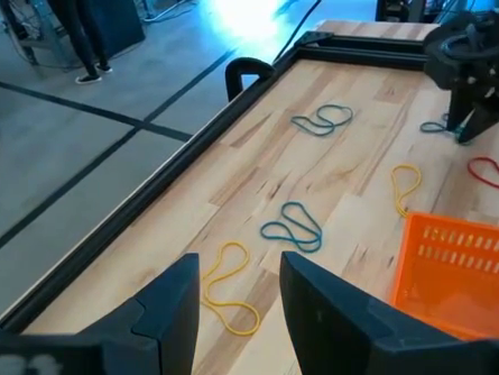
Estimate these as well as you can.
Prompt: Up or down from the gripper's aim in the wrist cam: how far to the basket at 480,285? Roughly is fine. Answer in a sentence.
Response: Offset is 5 inches down.

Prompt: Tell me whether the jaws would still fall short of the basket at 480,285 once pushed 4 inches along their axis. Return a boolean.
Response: true

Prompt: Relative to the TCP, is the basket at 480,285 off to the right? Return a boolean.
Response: true

